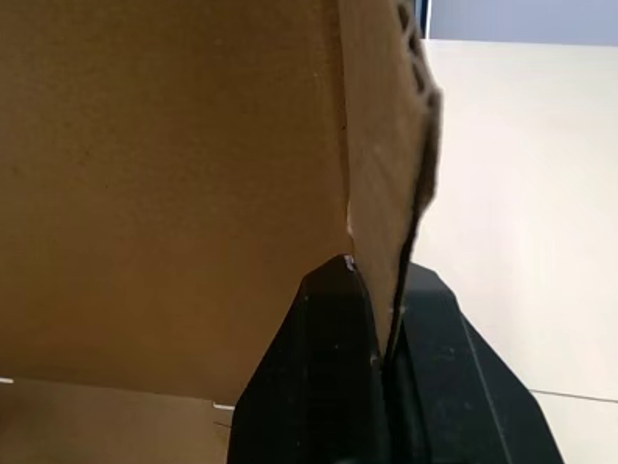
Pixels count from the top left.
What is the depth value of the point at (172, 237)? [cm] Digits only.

14.0

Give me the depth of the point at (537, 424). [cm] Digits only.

6.3

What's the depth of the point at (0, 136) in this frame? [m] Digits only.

0.122

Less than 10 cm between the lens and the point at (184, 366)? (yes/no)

No

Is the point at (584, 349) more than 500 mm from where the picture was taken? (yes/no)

No

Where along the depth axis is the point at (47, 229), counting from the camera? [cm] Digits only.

14.7

